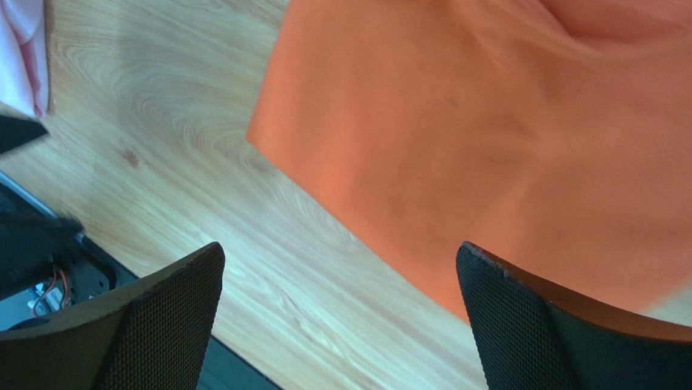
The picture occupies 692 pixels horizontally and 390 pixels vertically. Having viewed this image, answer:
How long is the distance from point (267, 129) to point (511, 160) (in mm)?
133

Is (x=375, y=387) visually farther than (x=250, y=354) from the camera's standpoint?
No

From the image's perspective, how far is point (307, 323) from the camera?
0.935 ft

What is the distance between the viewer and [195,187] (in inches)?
11.46

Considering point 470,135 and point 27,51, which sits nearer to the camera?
point 470,135

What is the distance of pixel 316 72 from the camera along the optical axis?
21.0cm

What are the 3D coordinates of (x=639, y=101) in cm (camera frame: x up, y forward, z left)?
(3.9, 16.1, -12.2)

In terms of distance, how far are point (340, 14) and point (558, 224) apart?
14.8cm

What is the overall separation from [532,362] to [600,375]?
2.5cm

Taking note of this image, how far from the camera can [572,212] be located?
0.579ft

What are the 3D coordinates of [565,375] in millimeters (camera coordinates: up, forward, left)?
(-36, 76, -43)

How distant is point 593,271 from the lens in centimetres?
17.4

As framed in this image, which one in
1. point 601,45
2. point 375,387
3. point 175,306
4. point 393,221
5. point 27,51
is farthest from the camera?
point 27,51

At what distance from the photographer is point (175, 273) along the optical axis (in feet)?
0.35

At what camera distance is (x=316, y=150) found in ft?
0.72

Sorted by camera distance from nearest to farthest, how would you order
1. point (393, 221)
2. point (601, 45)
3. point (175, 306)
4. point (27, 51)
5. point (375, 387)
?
point (175, 306) < point (601, 45) < point (393, 221) < point (375, 387) < point (27, 51)

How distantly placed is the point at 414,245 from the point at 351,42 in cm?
11.1

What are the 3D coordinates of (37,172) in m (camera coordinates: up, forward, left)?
(0.023, 0.380, 0.305)

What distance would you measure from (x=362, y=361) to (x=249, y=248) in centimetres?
11.5

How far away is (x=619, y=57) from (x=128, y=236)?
0.37m

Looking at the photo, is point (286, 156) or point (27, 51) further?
point (27, 51)

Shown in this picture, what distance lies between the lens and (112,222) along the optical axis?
13.87 inches

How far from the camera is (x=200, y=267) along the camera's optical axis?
0.12 meters
